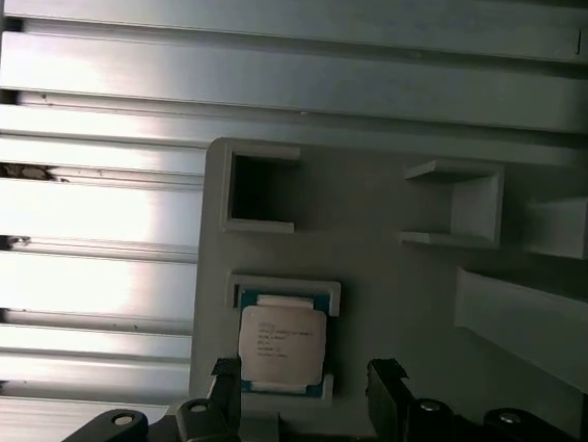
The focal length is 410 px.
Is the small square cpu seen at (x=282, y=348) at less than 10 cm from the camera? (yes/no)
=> no
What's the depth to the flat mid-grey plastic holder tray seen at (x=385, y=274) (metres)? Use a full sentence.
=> Seen from the camera, the flat mid-grey plastic holder tray seen at (x=385, y=274) lies at a depth of 0.224 m.
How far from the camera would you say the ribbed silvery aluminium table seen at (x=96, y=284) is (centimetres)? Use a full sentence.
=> Along the camera's viewing axis, the ribbed silvery aluminium table seen at (x=96, y=284) is 22.1 cm out.
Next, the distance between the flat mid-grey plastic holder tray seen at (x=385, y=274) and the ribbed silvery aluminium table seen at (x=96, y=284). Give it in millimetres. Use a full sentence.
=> The actual distance between the flat mid-grey plastic holder tray seen at (x=385, y=274) and the ribbed silvery aluminium table seen at (x=96, y=284) is close to 158 mm.
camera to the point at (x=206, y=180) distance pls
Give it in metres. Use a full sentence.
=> The point at (x=206, y=180) has a depth from the camera of 0.218 m.
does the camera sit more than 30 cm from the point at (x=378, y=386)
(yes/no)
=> no
